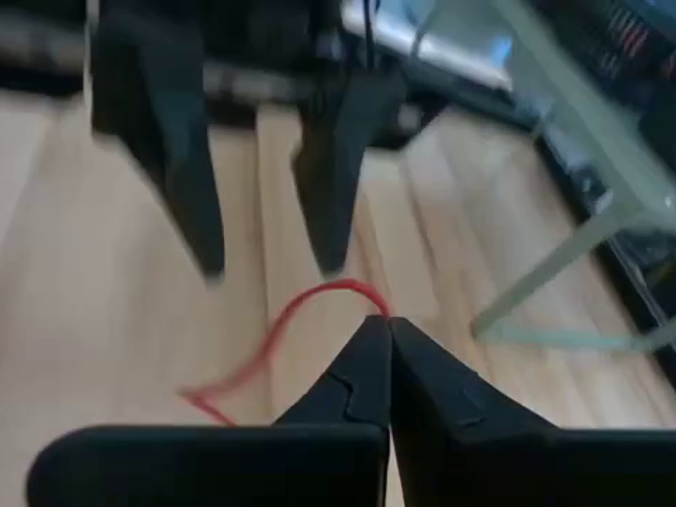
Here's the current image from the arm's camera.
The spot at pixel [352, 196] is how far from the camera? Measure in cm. 17.5 centimetres
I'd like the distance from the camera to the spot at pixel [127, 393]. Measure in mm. 219 millimetres
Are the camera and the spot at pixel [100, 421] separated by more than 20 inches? no
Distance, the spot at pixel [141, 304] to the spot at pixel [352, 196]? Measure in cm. 14.3 centimetres
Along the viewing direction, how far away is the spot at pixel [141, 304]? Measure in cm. 24.9 centimetres
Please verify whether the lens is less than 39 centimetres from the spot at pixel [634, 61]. yes
